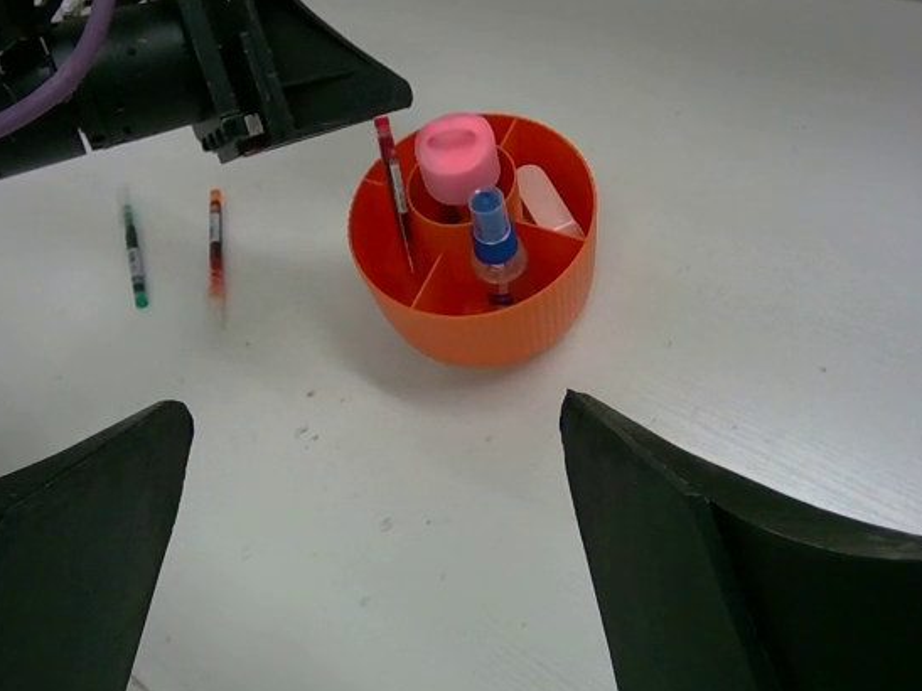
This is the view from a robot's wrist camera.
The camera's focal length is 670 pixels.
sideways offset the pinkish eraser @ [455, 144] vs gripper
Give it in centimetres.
right: 3.6cm
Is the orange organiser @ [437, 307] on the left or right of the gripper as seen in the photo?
right
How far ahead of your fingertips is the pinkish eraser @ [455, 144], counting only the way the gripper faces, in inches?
about 8.1in
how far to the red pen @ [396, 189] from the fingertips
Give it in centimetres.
about 24.4cm
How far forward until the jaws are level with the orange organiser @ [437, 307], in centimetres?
about 17.4cm
